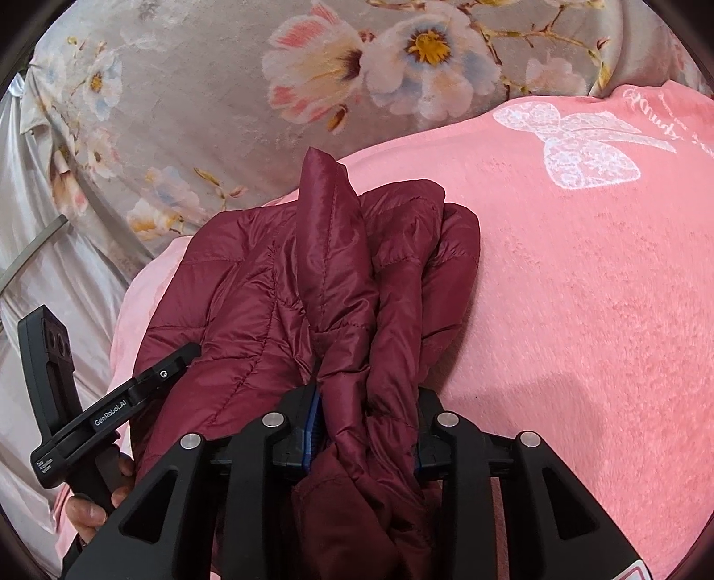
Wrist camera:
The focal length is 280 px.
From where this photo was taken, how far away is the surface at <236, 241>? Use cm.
20.9
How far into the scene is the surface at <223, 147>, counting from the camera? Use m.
0.399
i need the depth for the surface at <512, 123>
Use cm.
29.6
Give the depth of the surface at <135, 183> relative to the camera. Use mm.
439
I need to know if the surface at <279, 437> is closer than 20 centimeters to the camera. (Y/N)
Y
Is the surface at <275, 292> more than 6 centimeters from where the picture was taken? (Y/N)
Y
